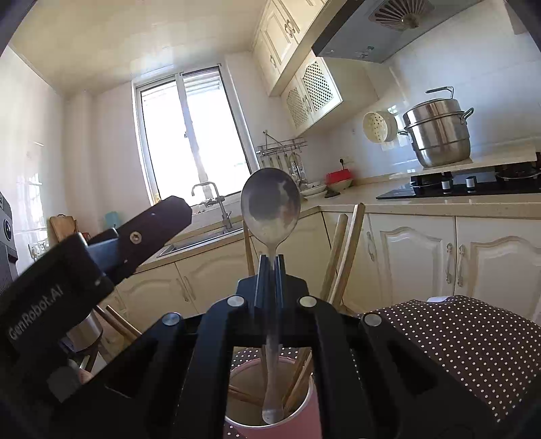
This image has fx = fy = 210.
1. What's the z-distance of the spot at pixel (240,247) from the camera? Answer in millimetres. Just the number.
1070
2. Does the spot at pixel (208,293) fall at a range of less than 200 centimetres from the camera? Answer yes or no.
yes
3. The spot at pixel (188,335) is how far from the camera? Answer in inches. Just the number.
2.4
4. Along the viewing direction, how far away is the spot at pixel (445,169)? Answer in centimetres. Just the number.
51.0
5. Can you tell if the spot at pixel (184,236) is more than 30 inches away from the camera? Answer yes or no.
yes
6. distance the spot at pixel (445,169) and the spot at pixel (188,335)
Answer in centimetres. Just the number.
78.5
